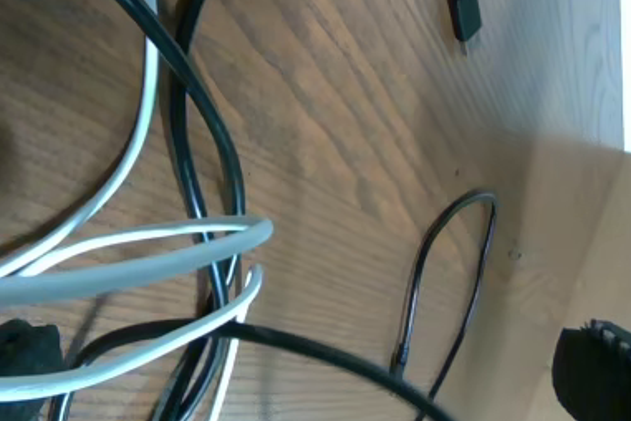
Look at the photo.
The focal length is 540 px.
Operator: sideways + vertical offset from gripper axis to the plug at 464,9
[centimeters]
Robot: 7 right / 2 up
Operator: Would the hand remain short of the plug at 464,9 following a 50 cm forward move along its axis? Answer yes or no.
Robot: no
